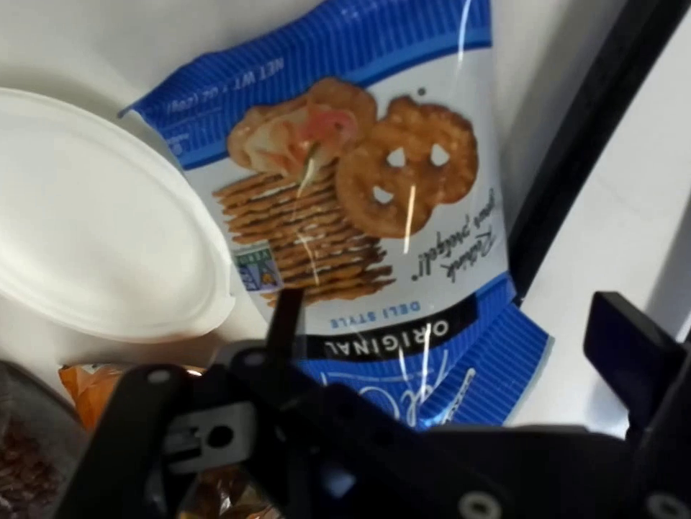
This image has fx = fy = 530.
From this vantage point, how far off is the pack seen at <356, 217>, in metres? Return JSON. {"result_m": 0.162}
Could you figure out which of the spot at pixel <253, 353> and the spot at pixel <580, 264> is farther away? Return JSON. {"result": "spot at pixel <580, 264>"}
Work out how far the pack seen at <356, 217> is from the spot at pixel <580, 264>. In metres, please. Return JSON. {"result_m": 0.112}
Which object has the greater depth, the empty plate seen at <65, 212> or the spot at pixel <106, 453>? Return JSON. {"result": "empty plate seen at <65, 212>"}
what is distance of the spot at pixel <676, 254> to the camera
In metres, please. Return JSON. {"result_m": 0.209}
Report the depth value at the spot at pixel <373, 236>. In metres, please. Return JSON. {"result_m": 0.164}
